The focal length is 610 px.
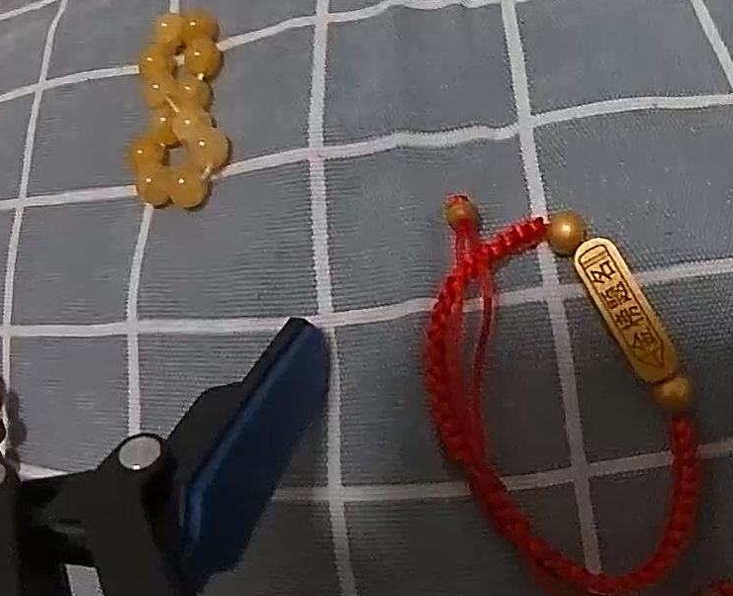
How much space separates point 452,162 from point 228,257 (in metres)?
0.055

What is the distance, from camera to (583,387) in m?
0.110

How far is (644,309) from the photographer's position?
4.03 inches

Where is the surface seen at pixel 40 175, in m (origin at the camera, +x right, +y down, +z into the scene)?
(-0.100, -0.029, 0.161)

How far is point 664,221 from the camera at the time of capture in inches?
4.30

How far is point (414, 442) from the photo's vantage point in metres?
0.116

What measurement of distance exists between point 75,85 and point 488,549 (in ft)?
0.537

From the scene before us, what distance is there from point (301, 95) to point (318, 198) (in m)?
0.027

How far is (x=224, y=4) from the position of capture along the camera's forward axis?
0.503ft

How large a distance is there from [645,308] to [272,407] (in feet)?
0.222

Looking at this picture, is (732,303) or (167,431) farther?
(167,431)

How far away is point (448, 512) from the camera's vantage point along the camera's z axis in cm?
11.1

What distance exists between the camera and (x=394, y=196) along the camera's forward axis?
12.7 centimetres

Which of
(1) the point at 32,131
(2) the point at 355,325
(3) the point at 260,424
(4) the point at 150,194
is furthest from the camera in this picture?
(1) the point at 32,131

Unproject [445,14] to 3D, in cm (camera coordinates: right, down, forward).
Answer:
(1.7, -6.7, 13.3)

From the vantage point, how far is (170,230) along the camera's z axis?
0.144m

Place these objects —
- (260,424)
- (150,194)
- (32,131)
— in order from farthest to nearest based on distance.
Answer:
1. (32,131)
2. (150,194)
3. (260,424)

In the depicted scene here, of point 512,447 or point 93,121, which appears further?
point 93,121

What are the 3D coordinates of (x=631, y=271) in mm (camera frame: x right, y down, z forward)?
(51, -4, 110)

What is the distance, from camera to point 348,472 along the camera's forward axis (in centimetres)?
11.8

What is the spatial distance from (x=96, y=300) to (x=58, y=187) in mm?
38

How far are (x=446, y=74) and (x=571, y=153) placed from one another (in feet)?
0.113

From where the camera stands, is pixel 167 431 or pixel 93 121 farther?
pixel 93 121
